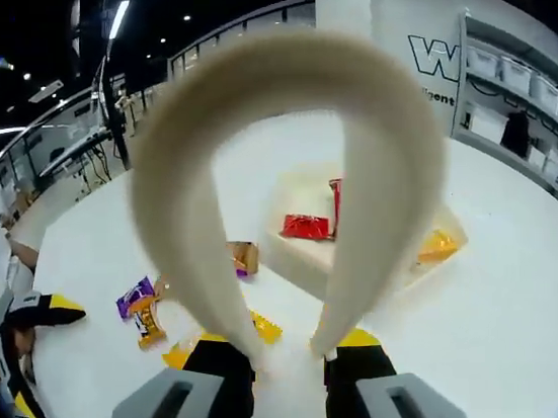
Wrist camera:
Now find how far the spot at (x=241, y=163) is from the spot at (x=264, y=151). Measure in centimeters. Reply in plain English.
Straight-line distance, the spot at (x=264, y=151) to the spot at (x=241, y=163): 6.9 centimeters.
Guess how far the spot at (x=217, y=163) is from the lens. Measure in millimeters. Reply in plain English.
From the viewpoint of this photo, the spot at (x=217, y=163) is 392 millimeters away.
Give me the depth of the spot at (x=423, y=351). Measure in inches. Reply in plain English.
In this image, the depth of the spot at (x=423, y=351) is roughly 4.1 inches.
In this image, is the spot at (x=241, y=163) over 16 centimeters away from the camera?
yes
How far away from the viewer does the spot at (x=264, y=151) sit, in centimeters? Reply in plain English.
The estimated depth of the spot at (x=264, y=151) from the camera is 42.8 centimeters.
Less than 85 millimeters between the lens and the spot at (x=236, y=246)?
no
